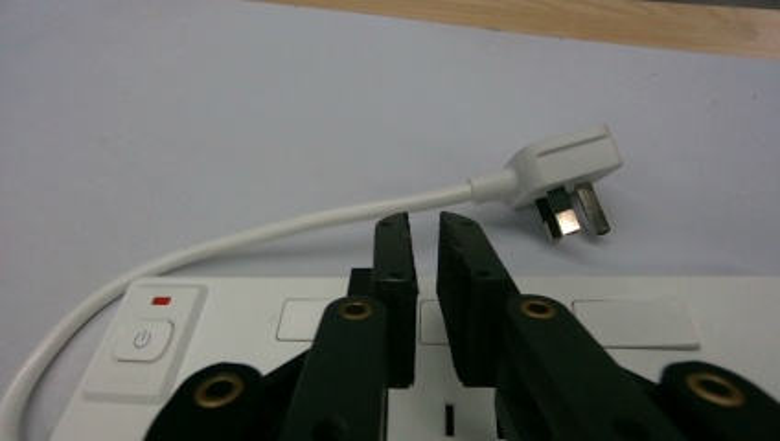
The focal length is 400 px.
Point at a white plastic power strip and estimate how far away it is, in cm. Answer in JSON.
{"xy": [190, 324], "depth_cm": 12.8}
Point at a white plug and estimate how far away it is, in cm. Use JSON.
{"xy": [556, 168], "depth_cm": 13.7}
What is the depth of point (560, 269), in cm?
14.9
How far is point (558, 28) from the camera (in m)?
0.281
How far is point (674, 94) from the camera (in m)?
0.195
